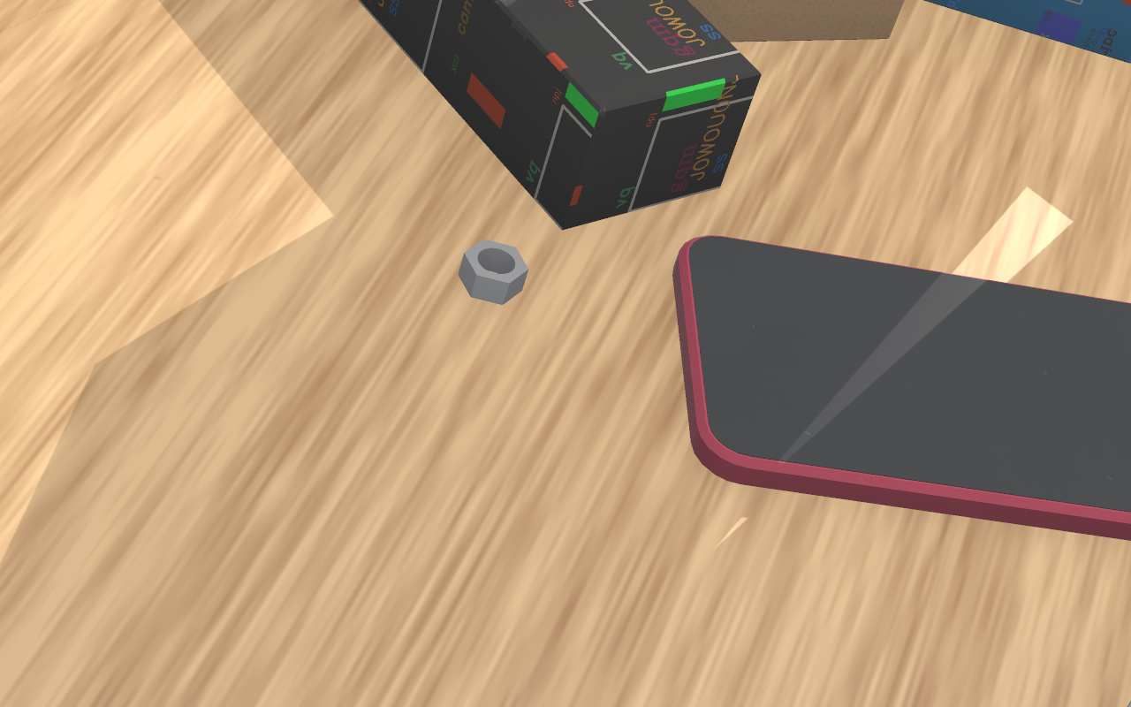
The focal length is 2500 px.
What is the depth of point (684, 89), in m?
0.568
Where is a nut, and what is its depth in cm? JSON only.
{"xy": [497, 263], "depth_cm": 56.0}
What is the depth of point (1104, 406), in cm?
56.6
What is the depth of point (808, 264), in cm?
57.8
